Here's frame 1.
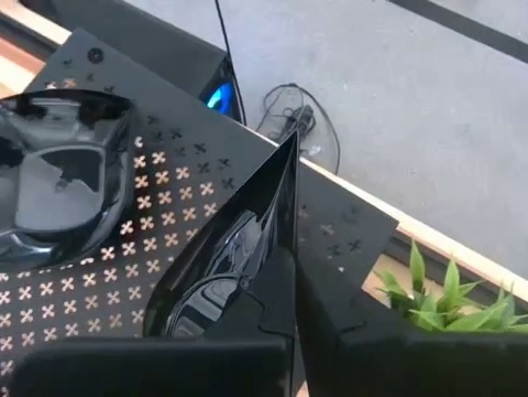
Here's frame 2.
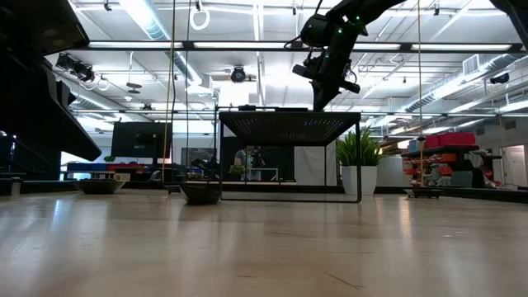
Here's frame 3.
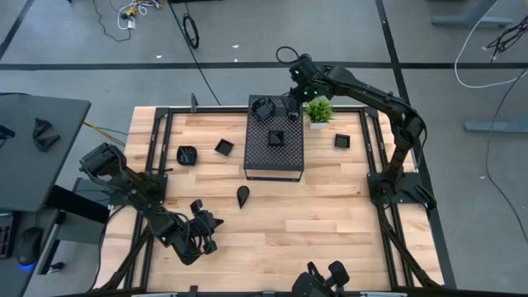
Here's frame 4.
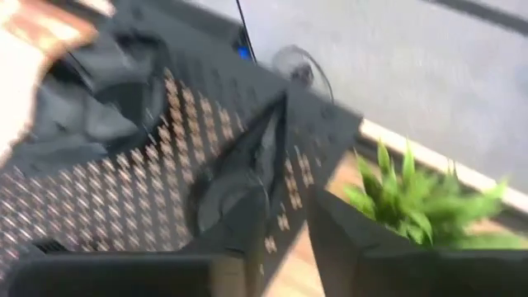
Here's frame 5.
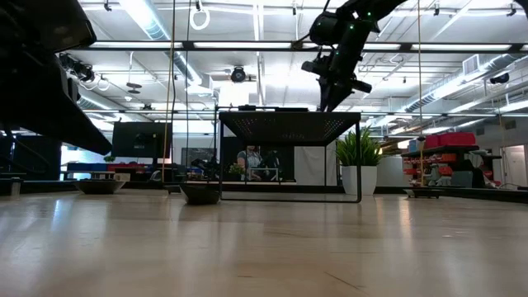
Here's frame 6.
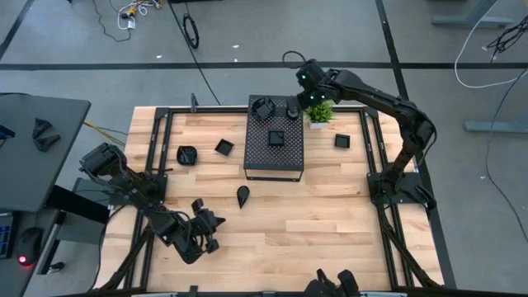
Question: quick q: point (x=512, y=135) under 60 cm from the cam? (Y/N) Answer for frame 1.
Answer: N

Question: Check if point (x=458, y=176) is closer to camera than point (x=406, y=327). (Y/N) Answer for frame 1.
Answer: N

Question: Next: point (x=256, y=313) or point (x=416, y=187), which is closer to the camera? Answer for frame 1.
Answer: The closer one is point (x=256, y=313).

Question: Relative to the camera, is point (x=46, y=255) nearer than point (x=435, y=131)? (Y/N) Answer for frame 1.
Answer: Y

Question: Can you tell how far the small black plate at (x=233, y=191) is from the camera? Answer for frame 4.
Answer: It's 16.1 cm away.

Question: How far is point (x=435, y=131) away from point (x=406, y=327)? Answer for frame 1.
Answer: I get 126.2 cm.

